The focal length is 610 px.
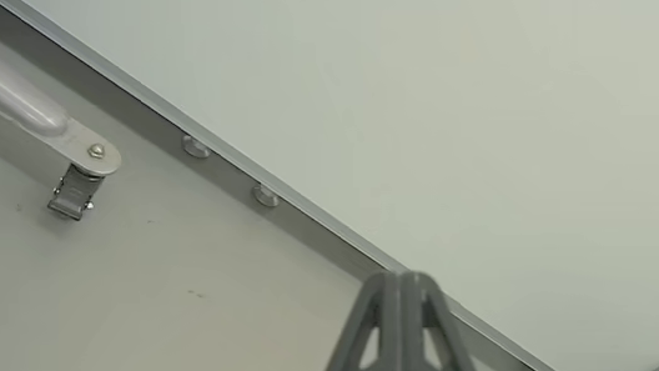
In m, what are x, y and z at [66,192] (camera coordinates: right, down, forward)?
(-0.230, 0.008, 0.560)

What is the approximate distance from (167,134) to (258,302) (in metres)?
0.235

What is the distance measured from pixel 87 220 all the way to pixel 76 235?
0.022m

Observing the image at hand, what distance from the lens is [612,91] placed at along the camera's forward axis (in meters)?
0.560

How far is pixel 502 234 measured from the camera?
673 mm

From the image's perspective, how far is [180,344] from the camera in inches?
22.70

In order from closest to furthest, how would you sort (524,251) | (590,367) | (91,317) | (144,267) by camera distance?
(91,317) < (144,267) < (524,251) < (590,367)

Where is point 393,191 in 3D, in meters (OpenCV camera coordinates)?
(0.072, 0.007, 0.671)

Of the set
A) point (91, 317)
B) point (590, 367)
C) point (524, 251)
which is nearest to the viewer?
point (91, 317)

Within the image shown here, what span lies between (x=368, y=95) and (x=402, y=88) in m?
0.034

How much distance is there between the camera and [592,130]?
584 mm

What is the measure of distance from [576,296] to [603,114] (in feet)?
0.788

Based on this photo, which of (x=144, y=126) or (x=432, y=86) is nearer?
(x=432, y=86)

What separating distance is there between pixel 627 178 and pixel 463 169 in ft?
0.544

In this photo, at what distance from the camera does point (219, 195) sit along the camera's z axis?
2.408 ft

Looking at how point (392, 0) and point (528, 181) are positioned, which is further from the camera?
point (528, 181)

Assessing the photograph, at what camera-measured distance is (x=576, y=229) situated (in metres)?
0.650

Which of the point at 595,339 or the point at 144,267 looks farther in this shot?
the point at 595,339

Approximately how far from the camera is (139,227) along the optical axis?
0.636m

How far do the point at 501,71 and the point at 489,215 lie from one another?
166 millimetres

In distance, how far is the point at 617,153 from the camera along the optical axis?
592 millimetres

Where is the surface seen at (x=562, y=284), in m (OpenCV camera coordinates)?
(0.276, 0.116, 0.695)

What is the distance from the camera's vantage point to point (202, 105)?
2.152 ft
